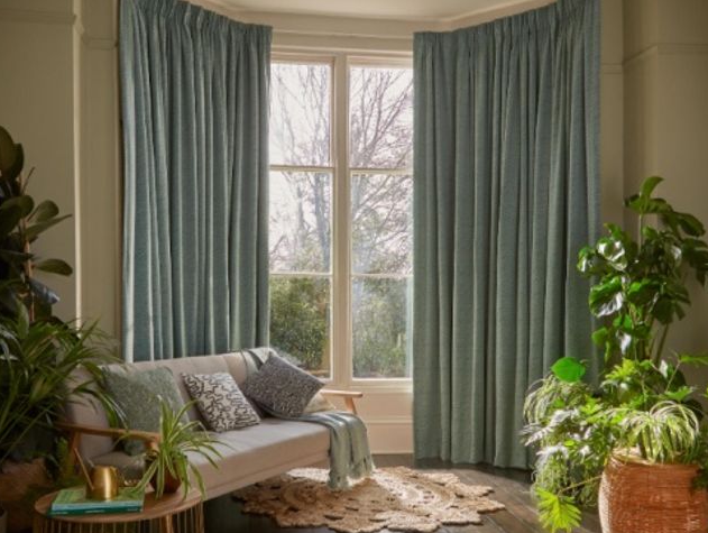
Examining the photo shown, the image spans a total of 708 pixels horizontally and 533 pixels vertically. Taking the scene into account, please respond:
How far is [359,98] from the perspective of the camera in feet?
18.5

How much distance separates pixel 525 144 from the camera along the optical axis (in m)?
5.15

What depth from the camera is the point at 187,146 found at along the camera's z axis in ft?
16.1

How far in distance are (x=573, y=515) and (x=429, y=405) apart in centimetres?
181

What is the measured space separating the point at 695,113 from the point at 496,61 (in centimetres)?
130

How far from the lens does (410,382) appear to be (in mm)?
5644

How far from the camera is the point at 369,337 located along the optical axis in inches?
223

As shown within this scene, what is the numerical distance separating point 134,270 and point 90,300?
0.93 ft

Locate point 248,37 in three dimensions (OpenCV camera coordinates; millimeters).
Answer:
(-667, -1448, 5228)

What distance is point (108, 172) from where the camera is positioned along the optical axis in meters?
4.55

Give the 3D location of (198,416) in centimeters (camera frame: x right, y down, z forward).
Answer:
(-81, 78, 431)

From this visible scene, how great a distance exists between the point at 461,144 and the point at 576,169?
799 millimetres

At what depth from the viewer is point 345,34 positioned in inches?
216

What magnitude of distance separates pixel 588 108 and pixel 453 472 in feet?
7.55

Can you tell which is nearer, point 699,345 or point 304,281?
point 699,345

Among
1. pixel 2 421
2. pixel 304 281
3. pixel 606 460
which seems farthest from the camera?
pixel 304 281

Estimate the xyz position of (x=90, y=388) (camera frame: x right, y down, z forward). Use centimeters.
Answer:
(-118, 55, 370)

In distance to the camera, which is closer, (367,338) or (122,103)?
(122,103)

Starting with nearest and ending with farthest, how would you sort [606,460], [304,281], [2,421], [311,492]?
[2,421] → [606,460] → [311,492] → [304,281]

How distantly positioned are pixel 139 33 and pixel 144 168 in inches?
30.6

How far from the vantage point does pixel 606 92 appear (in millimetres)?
4865

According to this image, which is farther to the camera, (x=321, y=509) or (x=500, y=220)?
(x=500, y=220)

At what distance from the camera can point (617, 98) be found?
192 inches
